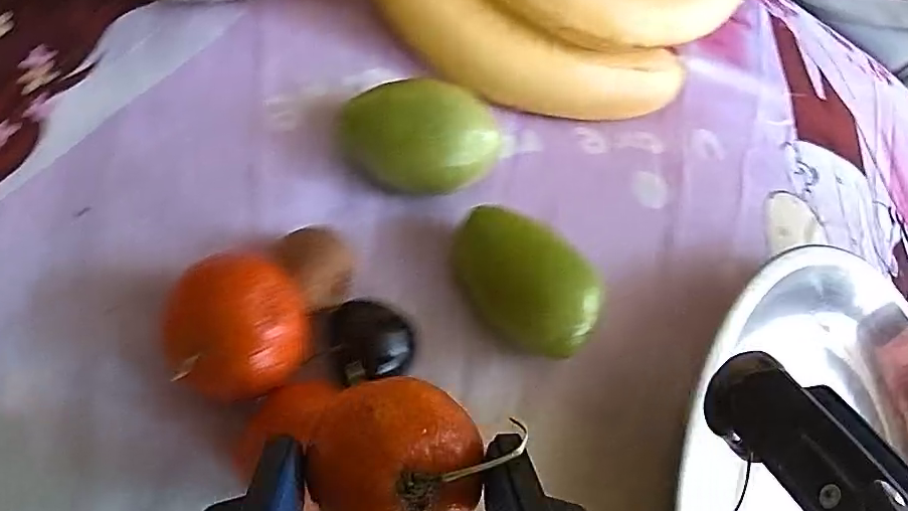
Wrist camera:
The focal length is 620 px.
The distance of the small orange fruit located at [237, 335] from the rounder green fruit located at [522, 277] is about 0.087 m.
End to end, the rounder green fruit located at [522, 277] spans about 0.052 m.
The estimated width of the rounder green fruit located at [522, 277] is 0.037 m.
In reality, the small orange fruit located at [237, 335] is 0.039 m wide.
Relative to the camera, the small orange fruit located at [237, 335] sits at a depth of 0.149 m.
